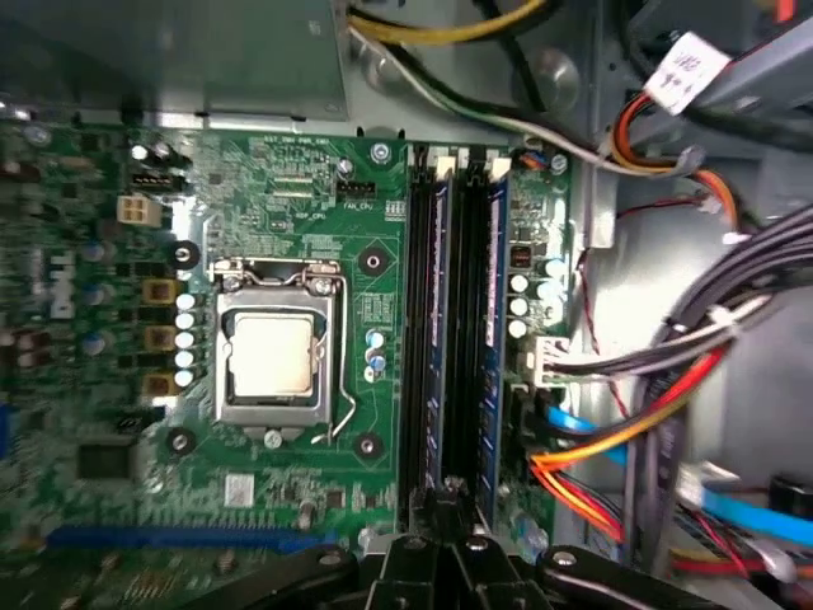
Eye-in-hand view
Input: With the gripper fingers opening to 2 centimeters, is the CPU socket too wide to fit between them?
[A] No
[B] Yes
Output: B
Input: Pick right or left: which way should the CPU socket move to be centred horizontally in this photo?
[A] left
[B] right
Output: B
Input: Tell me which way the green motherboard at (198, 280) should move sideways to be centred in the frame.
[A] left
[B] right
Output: B
